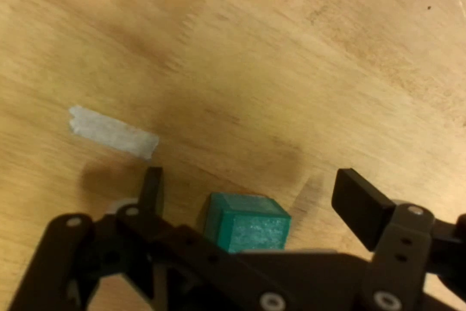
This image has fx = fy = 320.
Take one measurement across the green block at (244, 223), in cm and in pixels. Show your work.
Physical span ≈ 4.3 cm
Endpoints: (205, 220), (289, 228)
Span in the image = √((289 - 205)² + (228 - 220)²) = 84 px
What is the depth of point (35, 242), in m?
0.159
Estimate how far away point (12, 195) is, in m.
0.151
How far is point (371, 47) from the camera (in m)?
0.162
